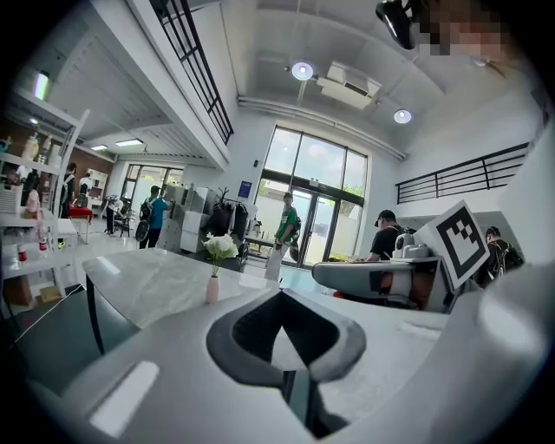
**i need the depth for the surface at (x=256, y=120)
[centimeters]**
It's roughly 349.8 centimeters from the lens.

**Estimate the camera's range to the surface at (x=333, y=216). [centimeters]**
It's about 379.7 centimeters away.

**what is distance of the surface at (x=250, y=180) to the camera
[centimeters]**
Approximately 346.2 centimeters.

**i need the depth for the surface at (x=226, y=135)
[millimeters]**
3234 millimeters.

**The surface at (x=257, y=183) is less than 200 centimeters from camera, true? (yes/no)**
No.

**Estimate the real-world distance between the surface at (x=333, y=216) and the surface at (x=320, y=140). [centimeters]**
About 259.7 centimeters apart.

